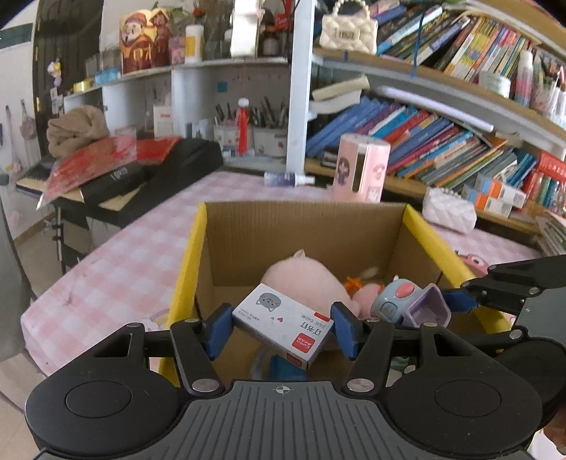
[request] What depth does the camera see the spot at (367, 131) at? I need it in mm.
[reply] 582 millimetres
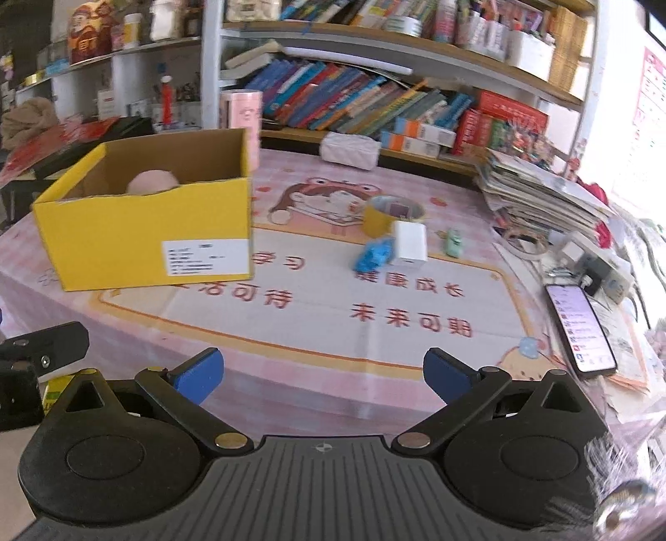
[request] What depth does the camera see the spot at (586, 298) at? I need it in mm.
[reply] 326 millimetres
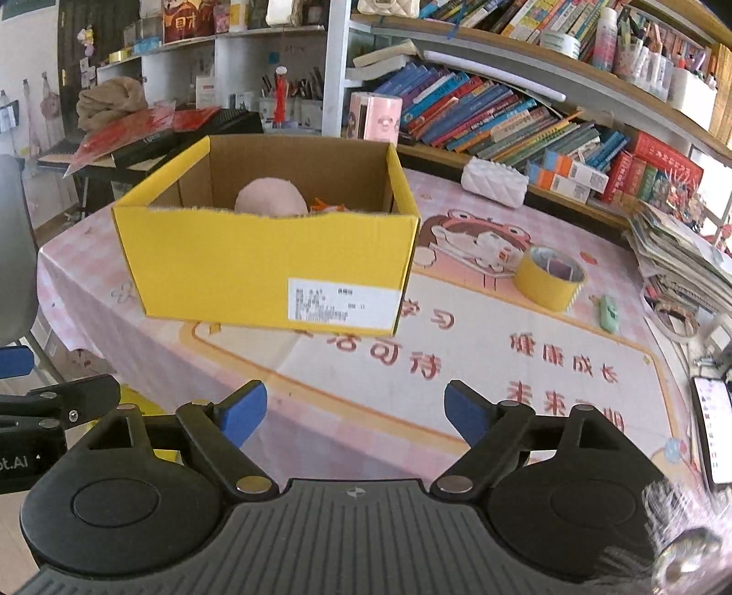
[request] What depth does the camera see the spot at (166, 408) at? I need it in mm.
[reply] 370 millimetres
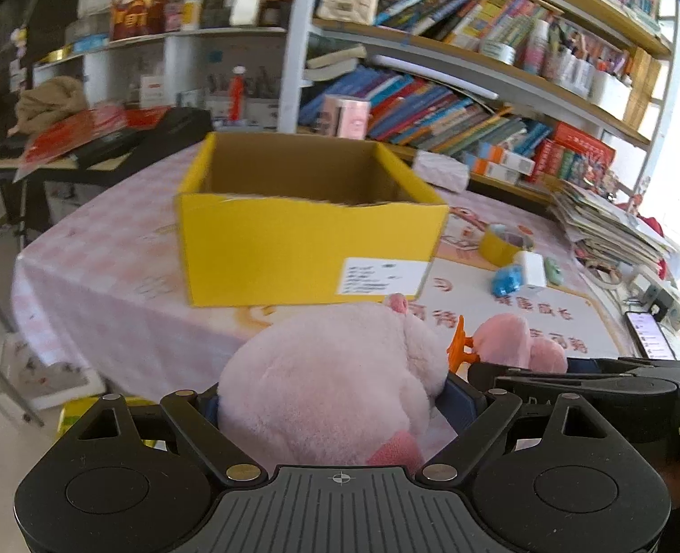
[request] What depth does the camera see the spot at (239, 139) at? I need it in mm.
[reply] 406 millimetres
